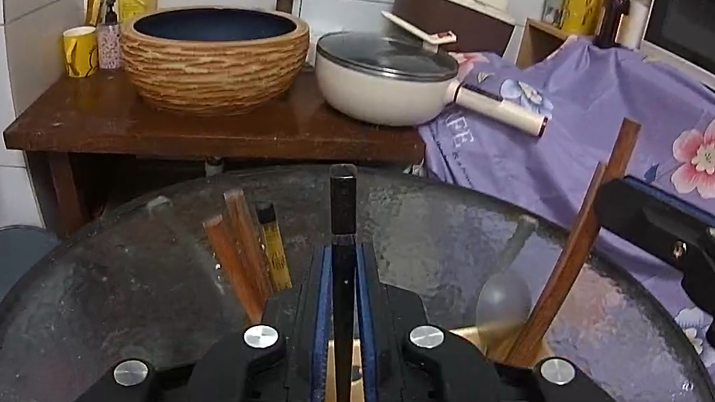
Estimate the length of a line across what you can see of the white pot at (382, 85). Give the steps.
True size: about 43.6 cm
Edges: (315, 64), (545, 125)
Size in the image = sqrt((545 - 315)^2 + (125 - 64)^2) = 238 px
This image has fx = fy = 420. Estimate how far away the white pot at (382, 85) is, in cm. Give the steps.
Depth = focal length * true size / size in the image = 420 * 43.6 / 238 = 76.9 cm
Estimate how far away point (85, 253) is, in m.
0.400
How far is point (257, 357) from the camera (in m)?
0.073
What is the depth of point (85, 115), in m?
0.681
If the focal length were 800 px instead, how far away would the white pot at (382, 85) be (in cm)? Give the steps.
Depth = focal length * true size / size in the image = 800 * 43.6 / 238 = 146.6 cm
